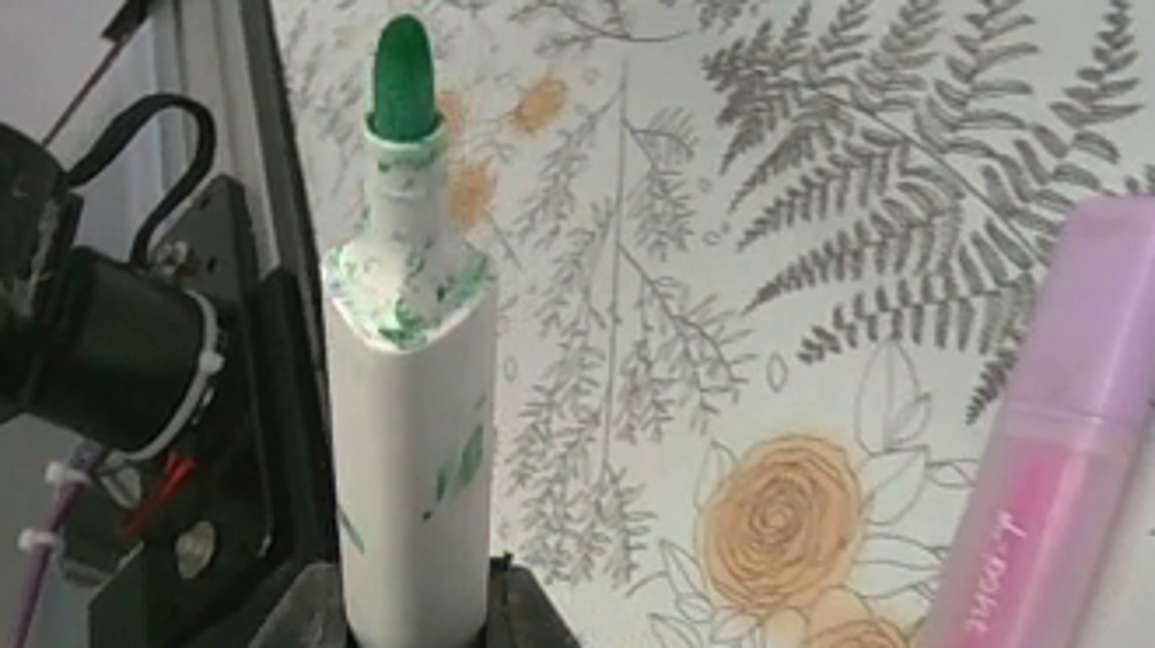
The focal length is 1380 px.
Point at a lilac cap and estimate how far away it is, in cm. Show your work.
Pixel: (1121, 278)
Edges: (1075, 416), (1148, 197)
Apparent size = √((1148 - 1075)² + (416 - 197)²) = 231 px
Real size ≈ 3.9 cm
Depth = focal length · real size / apparent size = 1380 · 3.9 / 231 = 23.3 cm
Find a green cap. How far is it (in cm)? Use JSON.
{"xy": [407, 113], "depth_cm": 8.5}
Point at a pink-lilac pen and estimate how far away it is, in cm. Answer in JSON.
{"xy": [1013, 593], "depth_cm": 22.5}
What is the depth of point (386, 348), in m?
0.09
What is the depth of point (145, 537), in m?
0.48
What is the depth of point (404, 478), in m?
0.10
